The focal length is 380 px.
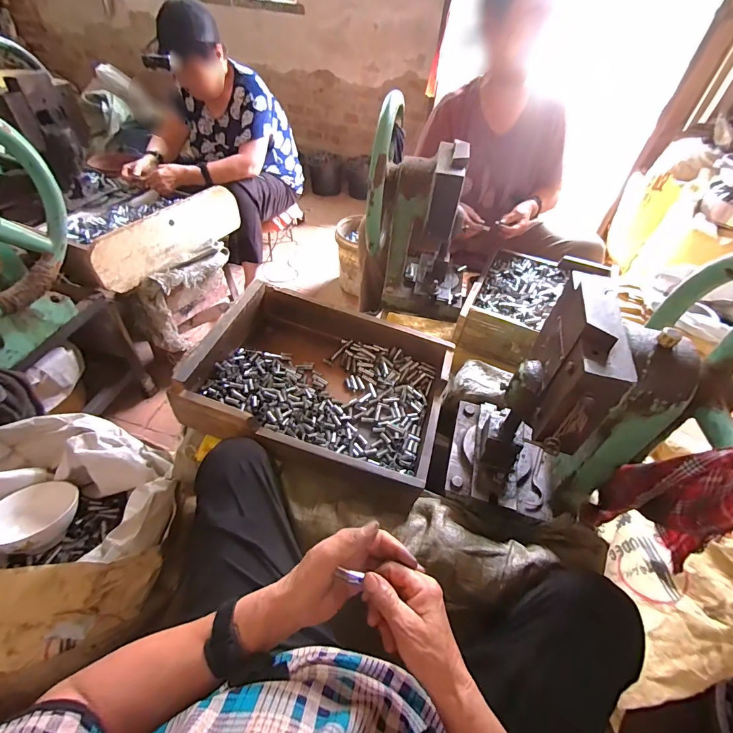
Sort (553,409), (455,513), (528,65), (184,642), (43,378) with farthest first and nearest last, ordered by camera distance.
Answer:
(528,65) > (43,378) > (455,513) > (553,409) > (184,642)

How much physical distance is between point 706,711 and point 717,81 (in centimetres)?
255.2

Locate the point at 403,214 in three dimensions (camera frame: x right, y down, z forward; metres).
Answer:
(0.091, -0.377, 0.949)

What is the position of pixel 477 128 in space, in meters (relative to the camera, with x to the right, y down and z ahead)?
(0.348, -0.749, 1.199)

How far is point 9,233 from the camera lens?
2.364ft

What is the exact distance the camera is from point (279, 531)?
563mm

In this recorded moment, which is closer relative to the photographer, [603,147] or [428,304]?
[428,304]

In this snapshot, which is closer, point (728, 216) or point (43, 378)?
point (43, 378)

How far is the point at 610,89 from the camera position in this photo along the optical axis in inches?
74.04

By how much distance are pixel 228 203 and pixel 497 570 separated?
4.294 feet

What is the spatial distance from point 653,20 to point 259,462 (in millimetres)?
2437

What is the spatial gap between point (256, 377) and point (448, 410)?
0.413m

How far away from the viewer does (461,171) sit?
2.720ft

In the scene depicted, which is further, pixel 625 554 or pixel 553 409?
pixel 625 554

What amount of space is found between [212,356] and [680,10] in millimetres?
2364

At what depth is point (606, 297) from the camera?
1.546ft

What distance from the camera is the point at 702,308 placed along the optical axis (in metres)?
1.057

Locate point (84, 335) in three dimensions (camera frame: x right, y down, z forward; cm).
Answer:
(-77.4, -8.6, 104.8)

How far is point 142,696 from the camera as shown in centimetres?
34.0

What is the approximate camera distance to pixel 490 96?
114.4 centimetres

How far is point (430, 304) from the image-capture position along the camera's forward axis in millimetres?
1052

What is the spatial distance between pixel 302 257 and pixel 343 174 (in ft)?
3.100

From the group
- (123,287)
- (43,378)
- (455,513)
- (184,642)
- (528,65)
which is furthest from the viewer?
(528,65)
